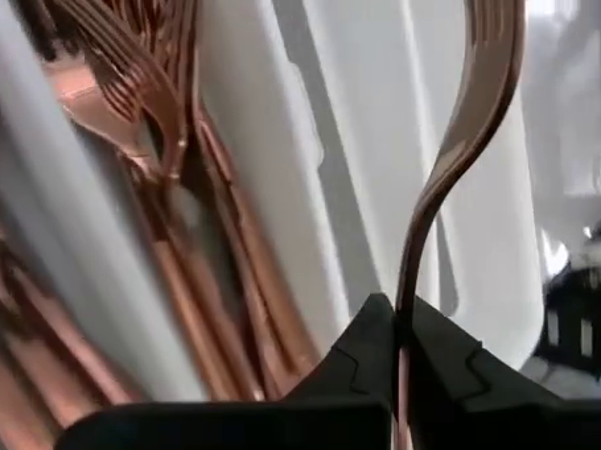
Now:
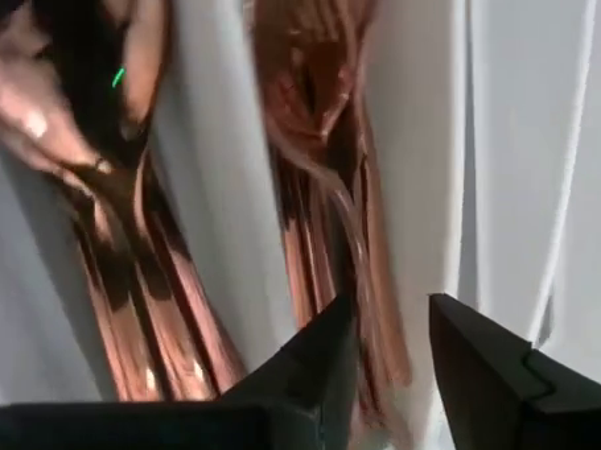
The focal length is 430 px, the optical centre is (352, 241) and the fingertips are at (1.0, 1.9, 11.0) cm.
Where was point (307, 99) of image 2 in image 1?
[151, 130]
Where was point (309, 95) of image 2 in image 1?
[153, 128]
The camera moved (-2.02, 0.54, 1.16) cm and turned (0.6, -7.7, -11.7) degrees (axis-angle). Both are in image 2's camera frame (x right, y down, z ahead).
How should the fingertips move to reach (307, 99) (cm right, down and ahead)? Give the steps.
Match in image 1: (151, 130)
Lens distortion: small
With the camera's turn undone = (151, 130) rotated by (-0.6, 7.7, 11.7) degrees = (242, 109)
Disparity in x = 242 - 307 = -65 px
Pixels from centre = 242 - 352 = -110 px
Depth = (focal length · move right - pixels from centre · move ahead) / disparity = (430 · (-2.02) - (-110) · 1.16) / (-65) = (-868.6 - (-127.6)) / (-65) = -741 / (-65) = 11.4 cm
Right of the camera = (x - centre x) · depth / focal length = (307 - 352) · 11.4 / 430 = -1.2 cm
Down from the camera = (y - centre y) · depth / focal length = (99 - 241) · 11.4 / 430 = -3.8 cm
From the fingertips = (right, down, depth) - fingertips = (-1.2, -3.8, 11.4) - (1.0, 1.9, 11.0) = (-2.2, -5.7, 0.4) cm
Is that point where the fingertips would close? no
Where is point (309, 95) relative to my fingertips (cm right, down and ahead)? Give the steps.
Match in image 1: (153, 128)
Lens distortion: small
With the camera's turn undone = (153, 128) rotated by (-0.6, 7.7, 11.7) degrees = (244, 108)
Disparity in x = 244 - 309 = -65 px
Pixels from centre = 244 - 352 = -108 px
Depth = (focal length · move right - pixels from centre · move ahead) / disparity = (430 · (-2.02) - (-108) · 1.16) / (-65) = (-868.6 - (-125.28)) / (-65) = -743.32 / (-65) = 11.4 cm
Right of the camera = (x - centre x) · depth / focal length = (309 - 352) · 11.4 / 430 = -1.1 cm
Down from the camera = (y - centre y) · depth / focal length = (95 - 241) · 11.4 / 430 = -3.9 cm
From the fingertips = (right, down, depth) - fingertips = (-1.1, -3.9, 11.4) - (1.0, 1.9, 11.0) = (-2.1, -5.8, 0.4) cm
Is that point where the fingertips would close? no
